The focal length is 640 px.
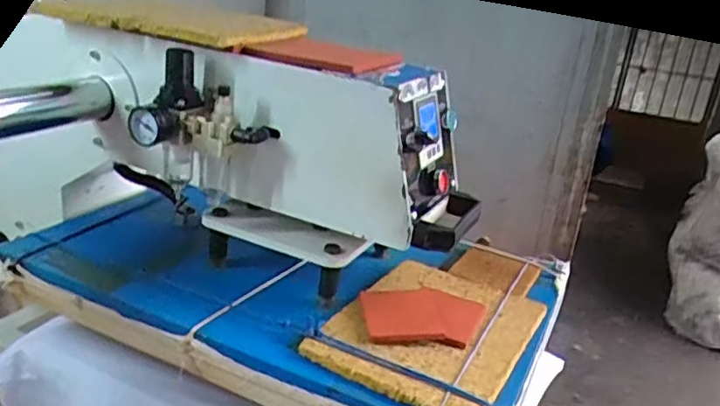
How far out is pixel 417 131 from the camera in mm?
627

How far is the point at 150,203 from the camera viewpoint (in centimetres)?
90.5

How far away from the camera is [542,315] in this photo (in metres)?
0.73

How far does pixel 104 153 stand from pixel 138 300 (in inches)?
8.89

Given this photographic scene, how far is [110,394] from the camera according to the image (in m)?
0.74

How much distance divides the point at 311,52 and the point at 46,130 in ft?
1.17

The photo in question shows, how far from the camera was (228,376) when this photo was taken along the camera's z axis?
63.2 centimetres

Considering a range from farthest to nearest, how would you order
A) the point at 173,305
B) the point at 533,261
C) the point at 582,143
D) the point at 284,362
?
the point at 582,143 > the point at 533,261 > the point at 173,305 > the point at 284,362

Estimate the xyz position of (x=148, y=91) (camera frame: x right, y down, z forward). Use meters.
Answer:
(-0.243, -0.128, 0.732)

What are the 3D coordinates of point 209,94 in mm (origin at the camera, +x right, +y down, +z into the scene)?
(-162, -117, 682)

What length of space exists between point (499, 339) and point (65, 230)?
0.55 metres

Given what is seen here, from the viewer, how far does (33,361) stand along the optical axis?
789 mm

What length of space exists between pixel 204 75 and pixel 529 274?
0.47m

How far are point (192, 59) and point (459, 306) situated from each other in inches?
15.53

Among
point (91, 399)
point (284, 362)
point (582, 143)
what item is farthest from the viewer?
point (582, 143)

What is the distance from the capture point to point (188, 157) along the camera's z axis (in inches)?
26.96

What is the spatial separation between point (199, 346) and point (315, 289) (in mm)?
152

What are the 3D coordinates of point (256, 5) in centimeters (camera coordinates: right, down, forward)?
(-27.6, -52.6, 169.6)

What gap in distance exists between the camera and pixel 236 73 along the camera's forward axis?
66.8 cm

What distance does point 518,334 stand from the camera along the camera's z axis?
69.1 cm

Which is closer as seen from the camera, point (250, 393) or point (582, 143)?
point (250, 393)

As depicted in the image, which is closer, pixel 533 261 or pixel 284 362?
pixel 284 362

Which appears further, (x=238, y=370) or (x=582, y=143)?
(x=582, y=143)
